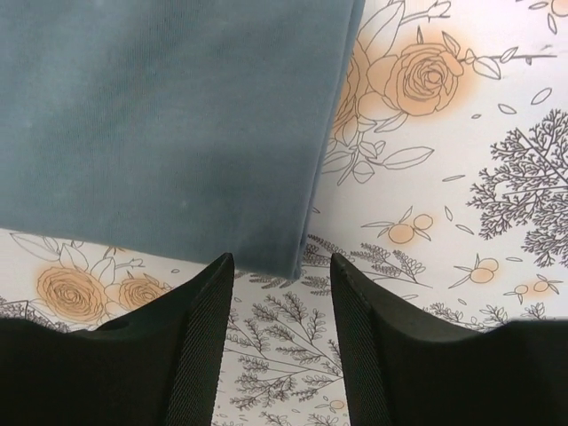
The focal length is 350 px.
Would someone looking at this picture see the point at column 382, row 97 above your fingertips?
Yes.
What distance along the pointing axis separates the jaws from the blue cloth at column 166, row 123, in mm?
About 34 mm, forward only.
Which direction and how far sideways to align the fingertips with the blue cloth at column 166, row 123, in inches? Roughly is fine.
From here, 2 in to the left.
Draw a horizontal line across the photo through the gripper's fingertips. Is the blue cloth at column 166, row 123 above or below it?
The blue cloth at column 166, row 123 appears above the gripper's fingertips in the photo.
